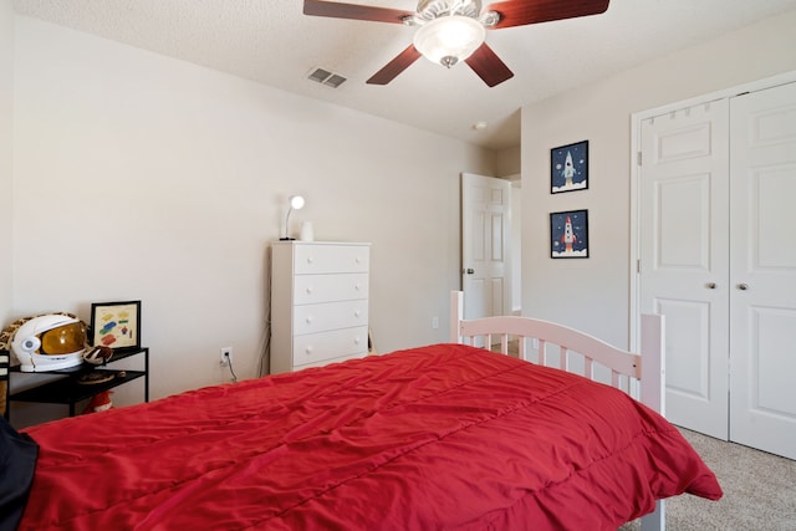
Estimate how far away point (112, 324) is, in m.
2.148
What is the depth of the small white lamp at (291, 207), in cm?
282.4
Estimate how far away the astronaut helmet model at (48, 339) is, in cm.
181.2
